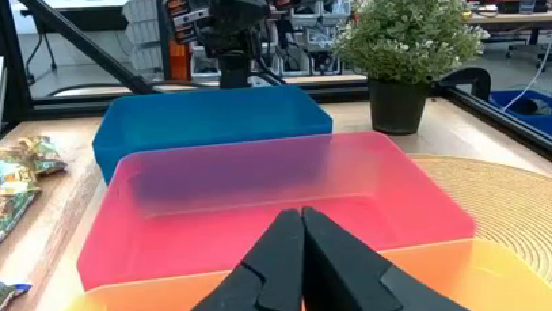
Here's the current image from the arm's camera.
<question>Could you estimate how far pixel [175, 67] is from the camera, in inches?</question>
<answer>99 in</answer>
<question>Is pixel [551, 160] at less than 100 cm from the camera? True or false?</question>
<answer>true</answer>
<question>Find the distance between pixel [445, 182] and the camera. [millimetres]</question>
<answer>490 mm</answer>
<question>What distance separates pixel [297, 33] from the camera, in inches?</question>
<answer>90 in</answer>
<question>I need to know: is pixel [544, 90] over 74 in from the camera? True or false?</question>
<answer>true</answer>
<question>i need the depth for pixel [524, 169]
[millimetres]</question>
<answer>526 mm</answer>
